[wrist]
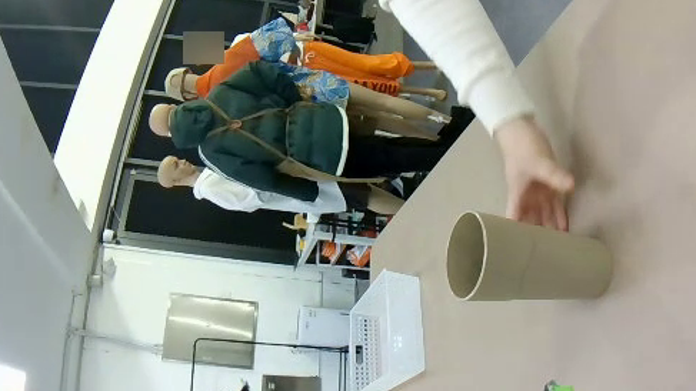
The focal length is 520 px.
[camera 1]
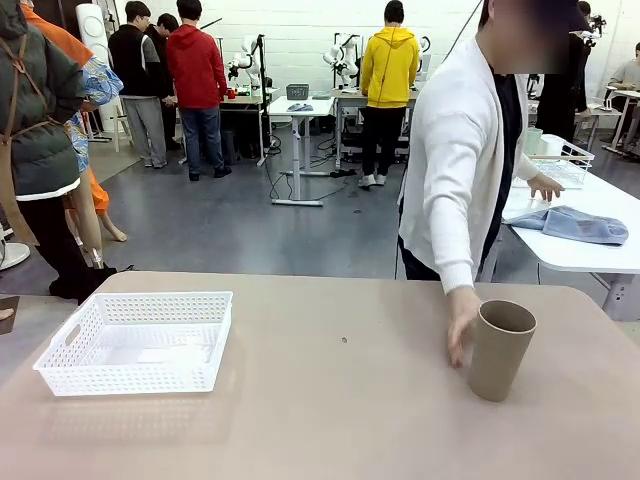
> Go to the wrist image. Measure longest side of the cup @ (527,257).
17.5 centimeters
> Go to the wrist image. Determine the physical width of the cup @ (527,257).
7.1 centimeters
